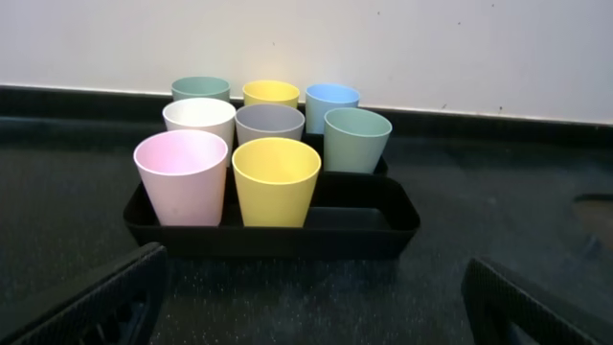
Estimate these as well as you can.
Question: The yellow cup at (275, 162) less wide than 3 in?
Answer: yep

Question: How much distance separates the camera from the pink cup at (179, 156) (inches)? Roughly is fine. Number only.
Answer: 11

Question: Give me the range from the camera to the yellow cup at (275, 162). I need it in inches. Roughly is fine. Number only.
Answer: 12

